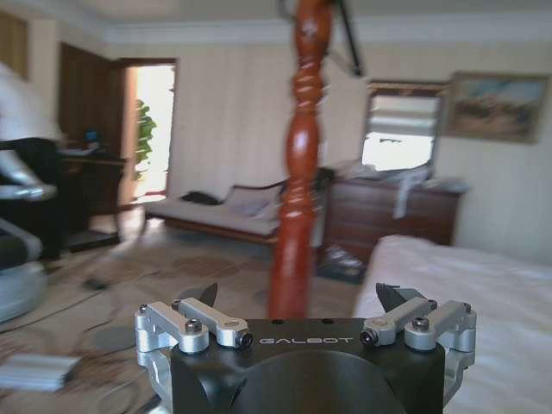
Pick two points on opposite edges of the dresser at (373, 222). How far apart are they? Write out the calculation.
True size ~ 111.6 cm
Edge pixels: (326, 216), (453, 233)
Size in the image = sqrt((453 - 326)**2 + (233 - 216)**2) = 128 px
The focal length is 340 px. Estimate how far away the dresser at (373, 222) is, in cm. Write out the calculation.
Distance from the camera = focal length * true size / size in the image = 340 * 111.6 / 128 = 296.4 cm
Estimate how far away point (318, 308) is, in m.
2.331
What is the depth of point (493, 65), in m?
3.105
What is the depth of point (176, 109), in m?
4.210
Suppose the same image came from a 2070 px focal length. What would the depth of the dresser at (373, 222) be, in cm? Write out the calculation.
Distance from the camera = focal length * true size / size in the image = 2070 * 111.6 / 128 = 1804.8 cm
